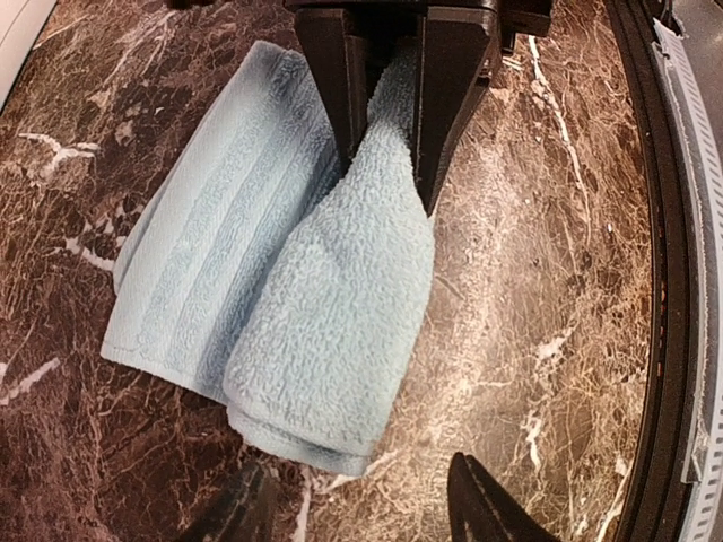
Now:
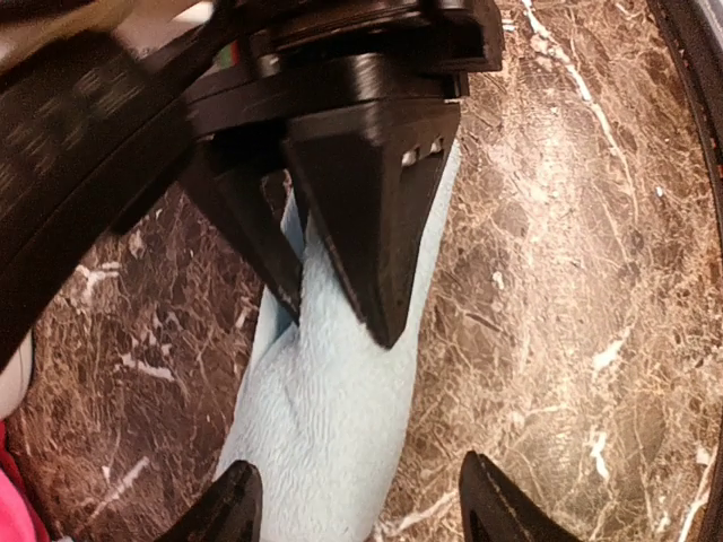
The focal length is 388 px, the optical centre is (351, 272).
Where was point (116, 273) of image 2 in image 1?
[91, 155]
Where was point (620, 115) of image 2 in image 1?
[589, 161]
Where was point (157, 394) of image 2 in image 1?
[94, 287]
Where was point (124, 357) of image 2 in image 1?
[69, 241]
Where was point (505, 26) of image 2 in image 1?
[515, 66]
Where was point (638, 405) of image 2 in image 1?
[571, 402]
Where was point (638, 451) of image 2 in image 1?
[567, 446]
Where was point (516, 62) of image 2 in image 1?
[516, 94]
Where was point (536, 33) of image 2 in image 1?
[537, 79]
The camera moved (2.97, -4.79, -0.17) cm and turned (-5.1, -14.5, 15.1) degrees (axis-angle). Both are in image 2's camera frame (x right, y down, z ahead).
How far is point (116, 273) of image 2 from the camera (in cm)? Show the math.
Match in image 1: (91, 155)
Lens distortion: too large to triangulate
Depth: about 20.0 cm
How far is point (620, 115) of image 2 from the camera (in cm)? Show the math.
Match in image 1: (589, 161)
Lens distortion: too large to triangulate
Depth: about 16.3 cm
